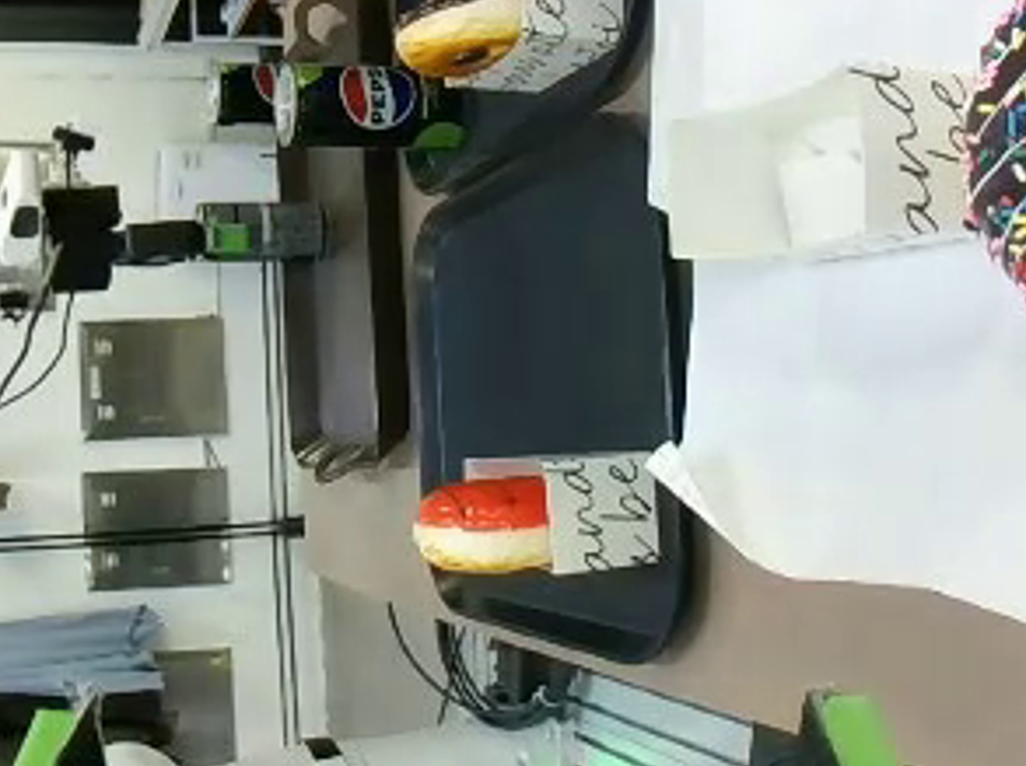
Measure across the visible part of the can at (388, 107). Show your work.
Real size ≈ 12.1 cm
Edges: (274, 104), (463, 109)
Size in pixels = √((463 - 274)² + (109 - 104)²) = 189 px
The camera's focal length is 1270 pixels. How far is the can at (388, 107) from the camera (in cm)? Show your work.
Depth = focal length × real size / size in pixels = 1270 × 12.1 / 189 = 81.3 cm
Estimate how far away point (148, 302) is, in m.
4.28
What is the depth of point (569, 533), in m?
0.56
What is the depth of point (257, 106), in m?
0.99
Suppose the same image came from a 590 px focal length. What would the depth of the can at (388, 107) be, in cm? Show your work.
Depth = focal length × real size / size in pixels = 590 × 12.1 / 189 = 37.8 cm
